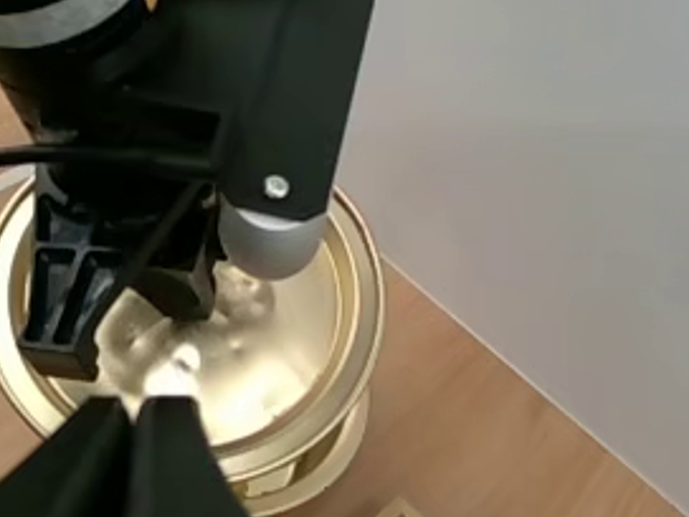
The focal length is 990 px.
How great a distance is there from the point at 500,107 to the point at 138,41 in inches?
12.73

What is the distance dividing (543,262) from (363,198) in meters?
0.134

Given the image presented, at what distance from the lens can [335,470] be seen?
1.575ft

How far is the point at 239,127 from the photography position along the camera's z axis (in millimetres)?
279

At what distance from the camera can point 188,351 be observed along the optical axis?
414 mm

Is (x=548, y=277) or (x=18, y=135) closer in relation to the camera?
(x=548, y=277)

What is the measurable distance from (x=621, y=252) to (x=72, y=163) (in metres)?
0.352

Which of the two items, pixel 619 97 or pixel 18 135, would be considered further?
pixel 18 135

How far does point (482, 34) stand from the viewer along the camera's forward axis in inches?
21.56

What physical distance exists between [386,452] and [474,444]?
0.058 meters

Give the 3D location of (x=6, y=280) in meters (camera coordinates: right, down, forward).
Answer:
(-0.140, 0.009, 0.397)

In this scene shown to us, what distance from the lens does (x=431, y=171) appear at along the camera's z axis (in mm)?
619

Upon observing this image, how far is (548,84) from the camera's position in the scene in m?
0.537

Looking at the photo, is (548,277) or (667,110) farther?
(548,277)

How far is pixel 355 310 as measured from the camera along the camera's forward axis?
1.407 ft

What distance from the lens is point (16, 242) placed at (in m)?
0.404

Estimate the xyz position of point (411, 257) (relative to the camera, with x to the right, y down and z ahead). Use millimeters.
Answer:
(43, -2, 666)
